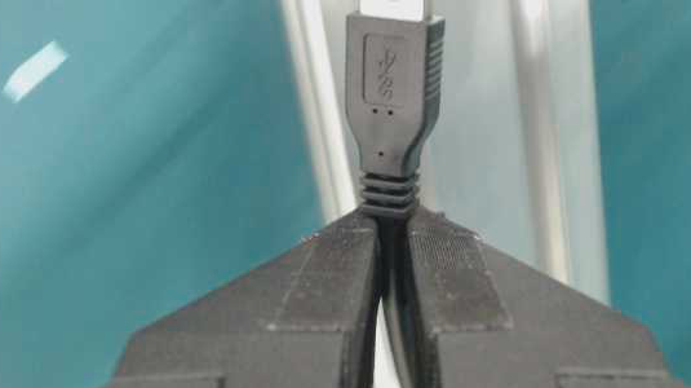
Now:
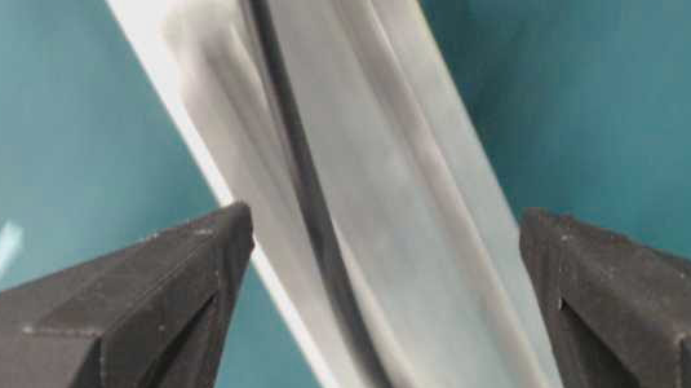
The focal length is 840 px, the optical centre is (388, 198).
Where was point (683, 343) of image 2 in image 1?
on the gripper
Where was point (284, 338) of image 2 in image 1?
hidden
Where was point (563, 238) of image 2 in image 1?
on the gripper
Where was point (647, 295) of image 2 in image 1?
on the gripper
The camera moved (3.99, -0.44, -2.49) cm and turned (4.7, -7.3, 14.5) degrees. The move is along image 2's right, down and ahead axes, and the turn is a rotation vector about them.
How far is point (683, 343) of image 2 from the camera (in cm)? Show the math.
In image 1: it moves with the camera, so can't triangulate
Estimated depth: about 8.4 cm
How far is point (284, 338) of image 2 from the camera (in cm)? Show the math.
In image 1: hidden, so can't triangulate
Estimated depth: about 22.4 cm
